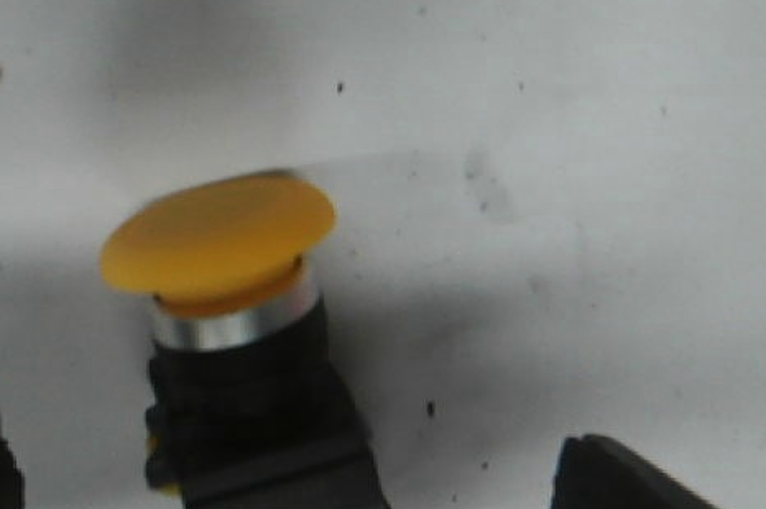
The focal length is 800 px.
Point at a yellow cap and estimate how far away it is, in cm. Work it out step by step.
Location: (212, 243)
Endpoints: (102, 272), (333, 216)
Size in pixels = √((333 - 102)² + (272 - 216)²) = 238 px
Actual size ≈ 3.7 cm
Distance from the camera = focal length · actual size / size in pixels = 800 · 3.7 / 238 = 12.4 cm
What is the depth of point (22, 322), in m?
0.147
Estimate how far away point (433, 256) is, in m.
0.157
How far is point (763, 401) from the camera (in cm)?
17.8
